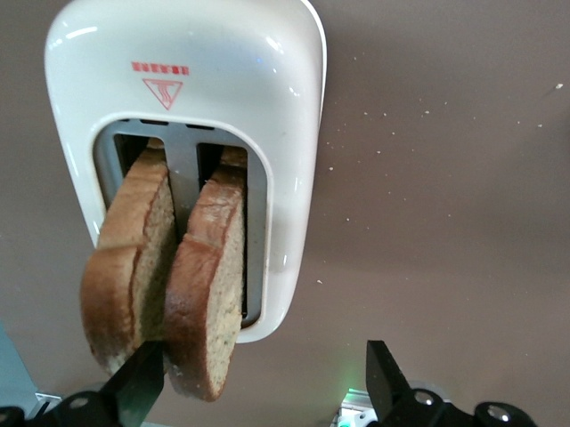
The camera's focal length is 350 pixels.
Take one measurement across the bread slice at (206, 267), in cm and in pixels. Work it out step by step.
Physical span ≈ 11.3 cm
Endpoints: (195, 397), (216, 170)
Apparent span = √((216 - 195)² + (397 - 170)²) = 228 px
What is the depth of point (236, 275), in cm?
19.2
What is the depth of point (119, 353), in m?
0.142
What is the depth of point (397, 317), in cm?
46.1
